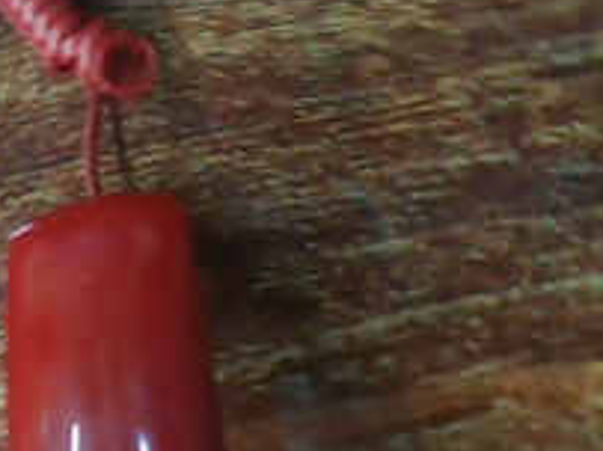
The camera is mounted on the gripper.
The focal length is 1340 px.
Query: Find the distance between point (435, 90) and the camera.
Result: 12.7 inches.
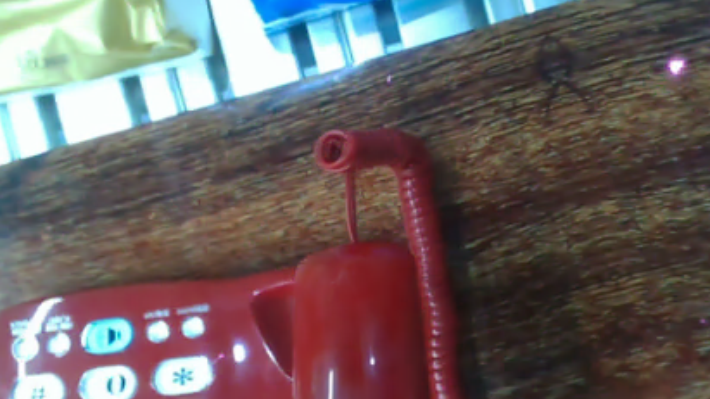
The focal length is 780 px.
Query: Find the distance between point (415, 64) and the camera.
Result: 13.7 inches.
